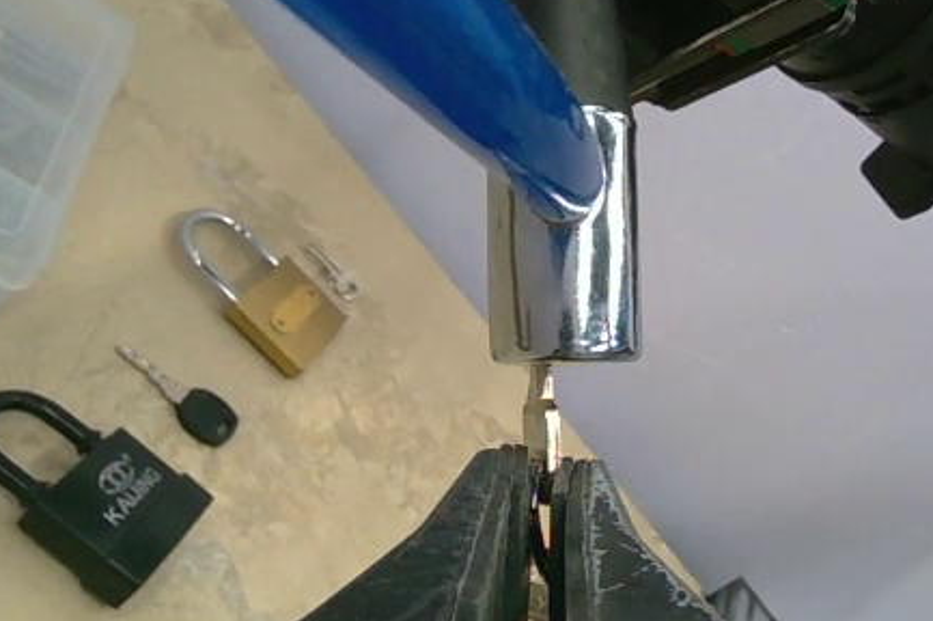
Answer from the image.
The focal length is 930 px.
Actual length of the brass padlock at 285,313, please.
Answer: 103 millimeters
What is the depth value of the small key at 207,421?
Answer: 428 millimeters
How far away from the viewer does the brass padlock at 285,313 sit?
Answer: 501 millimeters
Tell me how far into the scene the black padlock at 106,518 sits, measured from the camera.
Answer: 335 millimeters
